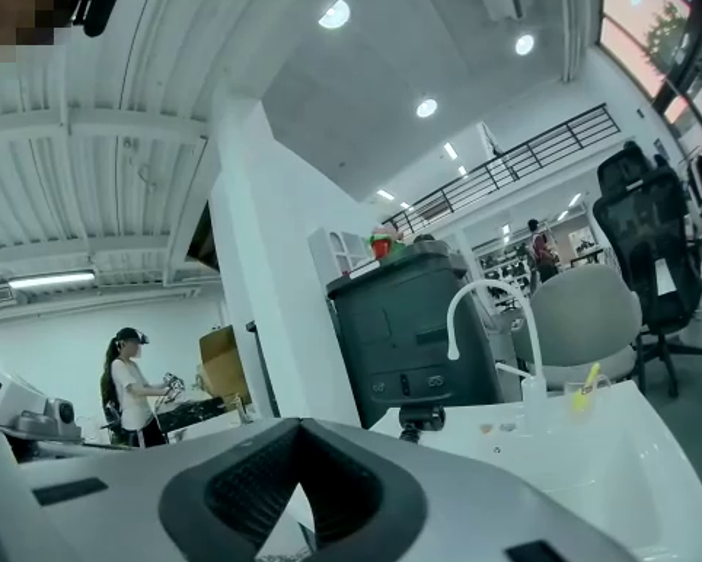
Query: Estimate the distance from the camera to pixel x=216, y=395. I need it in m. Roughly is fine.
Result: 1.4
Query: Estimate the distance from the camera to pixel x=102, y=315. I need it in m. Roughly is fine.
Result: 2.4
Query: Estimate the distance from the camera to pixel x=501, y=217. I need it in m. Roughly is fine.
Result: 4.9
Query: Estimate the distance from the camera to pixel x=153, y=229. I need it in m. Roughly is fine.
Result: 2.2
Query: Estimate the distance from the camera to pixel x=204, y=123. I need it in m. Roughly is fine.
Result: 1.4
Query: Estimate the distance from the camera to pixel x=340, y=300. I need it in m. Roughly is fine.
Result: 1.0
